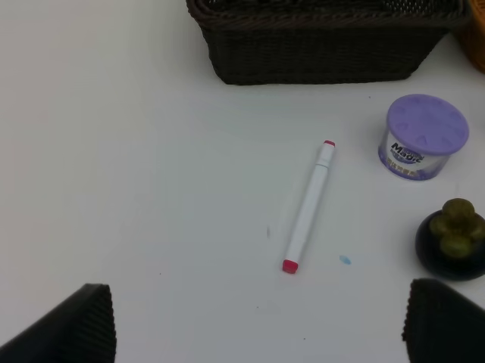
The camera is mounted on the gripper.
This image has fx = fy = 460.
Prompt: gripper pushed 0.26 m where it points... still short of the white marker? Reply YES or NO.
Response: YES.

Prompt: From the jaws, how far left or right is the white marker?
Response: Right 0.073 m.

